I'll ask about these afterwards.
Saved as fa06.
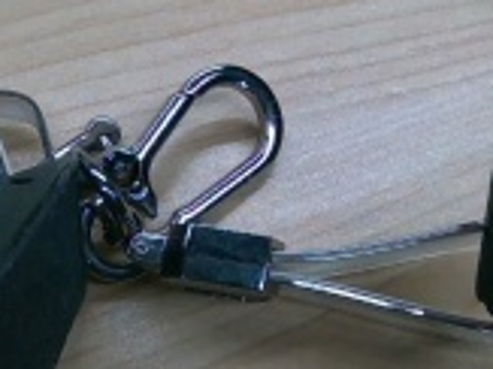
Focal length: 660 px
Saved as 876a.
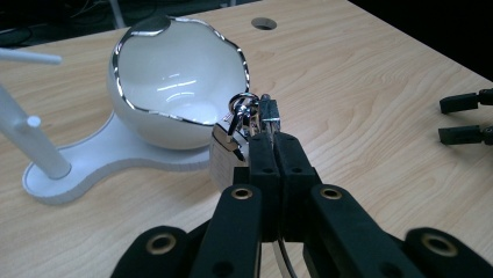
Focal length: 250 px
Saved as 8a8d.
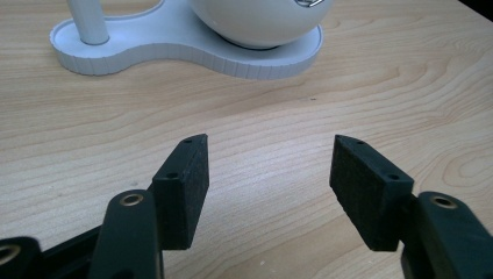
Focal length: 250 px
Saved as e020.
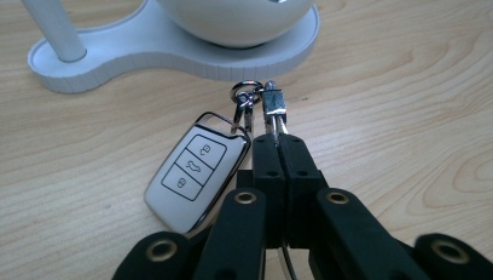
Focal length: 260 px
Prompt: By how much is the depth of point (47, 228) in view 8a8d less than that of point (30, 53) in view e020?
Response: 0.072 meters.

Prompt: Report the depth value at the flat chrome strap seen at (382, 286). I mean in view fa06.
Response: 0.118 meters.

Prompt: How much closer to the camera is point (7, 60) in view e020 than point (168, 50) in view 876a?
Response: 0.061 meters.

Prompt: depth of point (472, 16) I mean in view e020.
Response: 0.308 meters.

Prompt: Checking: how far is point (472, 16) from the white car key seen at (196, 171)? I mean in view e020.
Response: 0.377 meters.

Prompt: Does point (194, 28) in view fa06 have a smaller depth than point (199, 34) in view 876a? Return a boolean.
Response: True

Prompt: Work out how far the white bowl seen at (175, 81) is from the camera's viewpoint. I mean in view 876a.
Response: 0.293 meters.

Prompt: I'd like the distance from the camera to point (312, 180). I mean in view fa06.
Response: 0.125 meters.

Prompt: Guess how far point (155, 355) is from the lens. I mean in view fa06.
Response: 0.107 meters.

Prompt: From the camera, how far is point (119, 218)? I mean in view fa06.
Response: 0.102 meters.

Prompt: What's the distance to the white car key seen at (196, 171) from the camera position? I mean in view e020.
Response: 0.144 meters.

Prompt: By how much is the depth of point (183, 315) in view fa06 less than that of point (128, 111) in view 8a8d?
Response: 0.068 meters.

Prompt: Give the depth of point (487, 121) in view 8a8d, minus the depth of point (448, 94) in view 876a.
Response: -0.136 meters.

